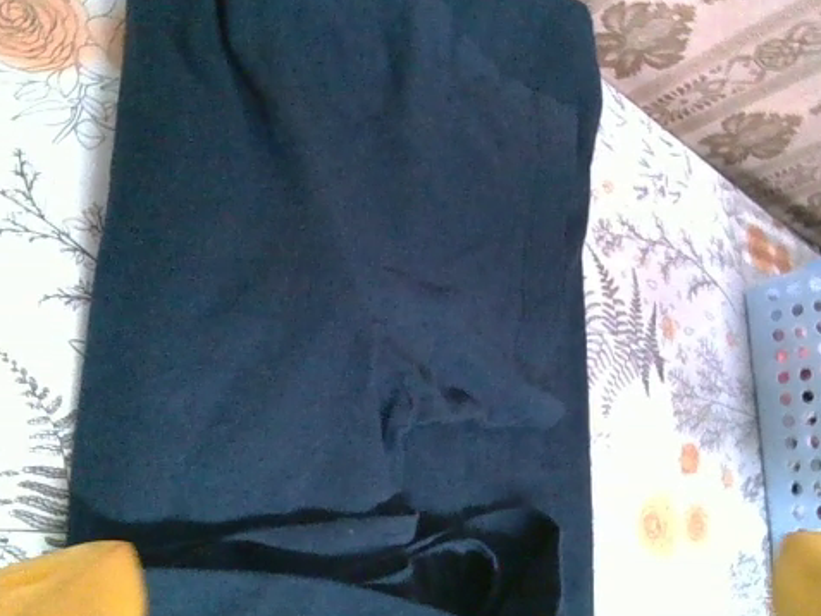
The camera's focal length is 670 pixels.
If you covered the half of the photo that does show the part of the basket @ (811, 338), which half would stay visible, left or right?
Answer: left
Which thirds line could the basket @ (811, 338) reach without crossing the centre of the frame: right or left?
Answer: right
